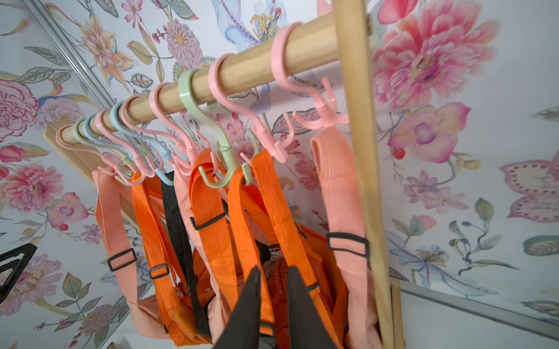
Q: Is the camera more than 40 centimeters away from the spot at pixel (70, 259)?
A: yes
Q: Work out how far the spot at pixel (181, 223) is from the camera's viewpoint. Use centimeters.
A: 34.0 centimeters
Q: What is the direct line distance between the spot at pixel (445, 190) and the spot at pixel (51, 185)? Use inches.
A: 40.0 inches
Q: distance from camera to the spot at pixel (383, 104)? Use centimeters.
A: 30.9 centimeters
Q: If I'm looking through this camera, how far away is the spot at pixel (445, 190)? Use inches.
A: 13.2 inches
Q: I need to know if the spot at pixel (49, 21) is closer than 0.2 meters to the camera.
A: no
